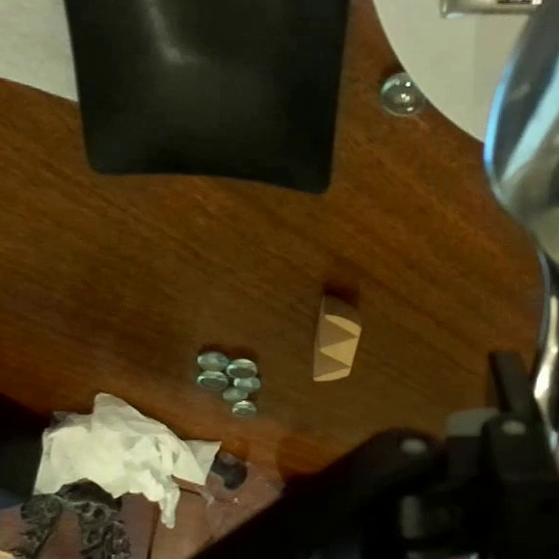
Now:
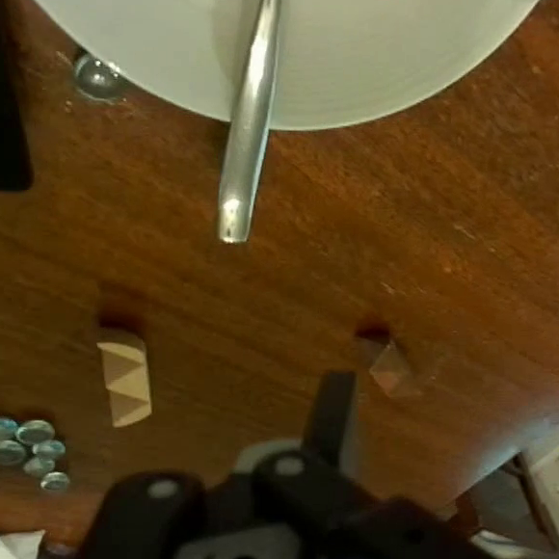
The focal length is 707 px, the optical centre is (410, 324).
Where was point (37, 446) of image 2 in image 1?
[238, 380]
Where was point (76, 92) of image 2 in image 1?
[376, 102]
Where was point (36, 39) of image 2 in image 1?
[357, 52]
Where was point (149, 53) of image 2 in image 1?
[463, 87]
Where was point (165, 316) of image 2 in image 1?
[381, 294]
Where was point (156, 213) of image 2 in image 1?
[406, 210]
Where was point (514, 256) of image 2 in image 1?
out of view
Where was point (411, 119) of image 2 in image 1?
out of view
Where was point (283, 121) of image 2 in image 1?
out of view
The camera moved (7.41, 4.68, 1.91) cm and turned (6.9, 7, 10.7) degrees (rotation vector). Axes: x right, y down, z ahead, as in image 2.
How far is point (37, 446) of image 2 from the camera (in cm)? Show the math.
Match in image 1: (238, 380)
Lens distortion: small
Without the rotation = (238, 380) rotated by (-6.9, -7, -10.7) degrees = (162, 512)
Parallax in x = 162 - 37 = 125 px
Pixels from centre = 162 - 410 = -248 px
Depth = (focal length * move right - pixels from centre * move ahead) / parallax = (707 * 7.41 - (-248) * 1.91) / 125 = (5238.87 - (-473.68)) / 125 = 5712.55 / 125 = 45.7 cm
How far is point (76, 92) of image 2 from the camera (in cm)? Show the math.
Match in image 1: (376, 102)
Lens distortion: small
Without the rotation = (376, 102) rotated by (-6.9, -7, -10.7) degrees = (259, 207)
Parallax in x = 259 - 76 = 183 px
Pixels from centre = 259 - 410 = -151 px
Depth = (focal length * move right - pixels from centre * move ahead) / parallax = (707 * 7.41 - (-151) * 1.91) / 183 = (5238.87 - (-288.41)) / 183 = 5527.28 / 183 = 30.2 cm
